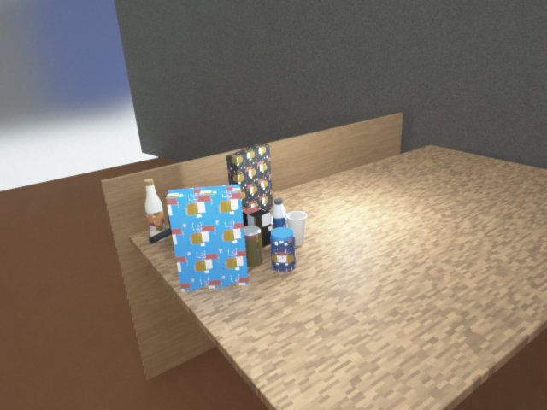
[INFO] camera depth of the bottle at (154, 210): 1.48 m
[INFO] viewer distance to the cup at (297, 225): 1.40 m
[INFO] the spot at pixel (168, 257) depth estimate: 1.41 m
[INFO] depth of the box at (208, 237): 1.16 m
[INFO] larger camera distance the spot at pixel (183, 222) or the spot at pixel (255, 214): the spot at pixel (255, 214)
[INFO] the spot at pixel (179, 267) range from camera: 1.19 m
